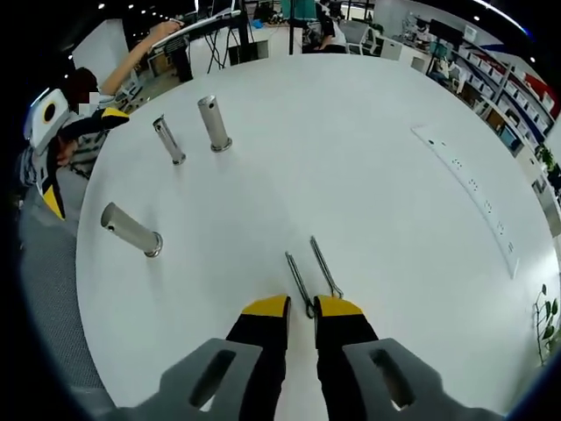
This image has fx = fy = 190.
Operator: whats closer to the camera the point at column 426, row 291 or the point at column 443, row 242
Robot: Between the point at column 426, row 291 and the point at column 443, row 242, the one that comes first in depth is the point at column 426, row 291.
Operator: Could you estimate how far the point at column 265, row 172 is from the camera?
Robot: The point at column 265, row 172 is at a depth of 17.8cm.
Operator: How far off is the point at column 280, row 250 from whoever took this picture?
Robot: In camera coordinates, the point at column 280, row 250 has a depth of 14.1cm.
Operator: For the point at column 374, row 220 and the point at column 223, row 288, whose distance to the camera is larger?
Robot: Between the point at column 374, row 220 and the point at column 223, row 288, the object deeper in the scene is the point at column 374, row 220.
Operator: Let me know the depth of the point at column 288, row 139.
Robot: Measured from the camera, the point at column 288, row 139 is 20.2cm away.
Operator: How much distance lies between the point at column 265, row 172 and the point at column 374, row 220, point to point?
Robot: distance from the point at column 265, row 172 to the point at column 374, row 220 is roughly 11.2cm
